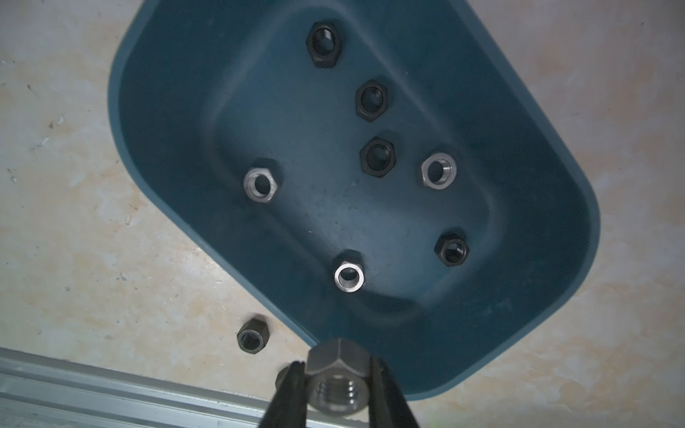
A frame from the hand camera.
the silver nut @ 336,387 depth from viewpoint: 0.094 m
depth diff the spot at pixel 622,250 - the spot at pixel 176,71: 0.060 m
Distance (the spot at pixel 176,71, the box @ 519,186): 0.214 m
depth reading for the box @ 519,186: 0.151 m
depth reading for the spot at pixel 603,157: 0.178 m
depth of the spot at pixel 396,124: 0.175 m
